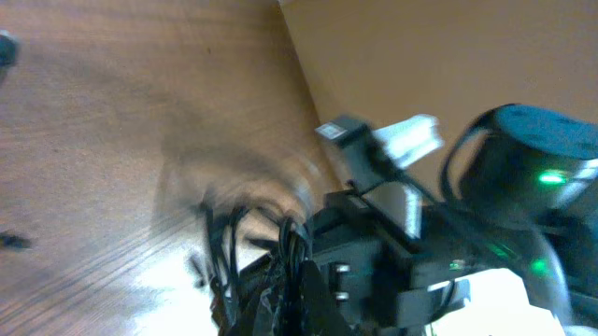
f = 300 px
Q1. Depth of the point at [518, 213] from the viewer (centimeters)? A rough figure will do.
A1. The point at [518, 213] sits about 17 cm away.

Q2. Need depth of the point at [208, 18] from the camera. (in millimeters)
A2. The depth is 582 mm.

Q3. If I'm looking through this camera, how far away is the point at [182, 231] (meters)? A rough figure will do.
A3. About 0.43 m.

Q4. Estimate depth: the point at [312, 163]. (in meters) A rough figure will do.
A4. The depth is 0.84 m.

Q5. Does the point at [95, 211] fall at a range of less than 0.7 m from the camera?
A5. yes

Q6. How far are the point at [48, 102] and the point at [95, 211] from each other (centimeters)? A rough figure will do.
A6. Estimated: 12 cm.

